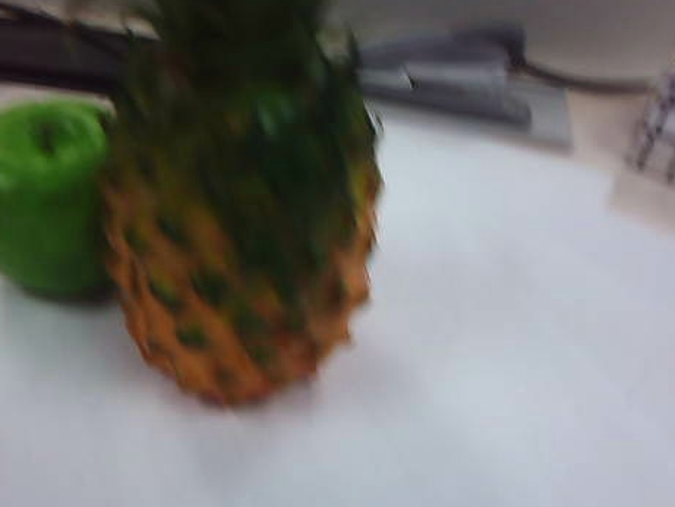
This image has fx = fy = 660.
Distance from pixel (274,481) to pixel (239,425)? (Unit: centimetres) Leave out the unit. -> 2.7
Can you tell how far pixel (65,119) is from the camera? (Unit: centimetres) Leave out the unit. -> 27.1
In terms of distance from the camera, does pixel (112,447) exceed pixel (220,91)? Reply YES or NO. -> YES
